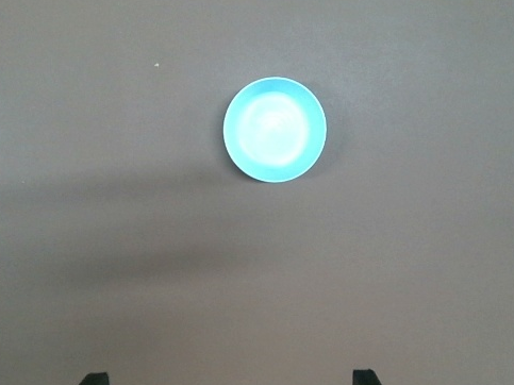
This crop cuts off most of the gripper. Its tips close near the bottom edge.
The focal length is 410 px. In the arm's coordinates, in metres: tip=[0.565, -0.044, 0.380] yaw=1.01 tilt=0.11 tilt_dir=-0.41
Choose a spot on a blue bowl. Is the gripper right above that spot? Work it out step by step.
Blue bowl: at (274, 122)
Going straight down, the gripper lands at: (242, 208)
Offset right in the picture ≈ 0.042 m
Offset up in the picture ≈ 0.109 m
Picture right, in the arm's axes = (cos(yaw), sin(yaw)) = (cos(1.01), sin(1.01)) = (0.532, 0.847)
Picture up, in the arm's axes = (-sin(yaw), cos(yaw)) = (-0.847, 0.532)
Move = offset right × picture right + offset up × picture up = 0.042 × (0.532, 0.847) + 0.109 × (-0.847, 0.532) = (-0.070, 0.094) m
New position = tip + move = (0.565, -0.044) + (-0.070, 0.094) = (0.495, 0.050) m
Distance to move = √((-0.070)² + 0.094²) = 0.117 m
Lined up (within 0.02 m)? 0.117 ≥ 0.02, so no
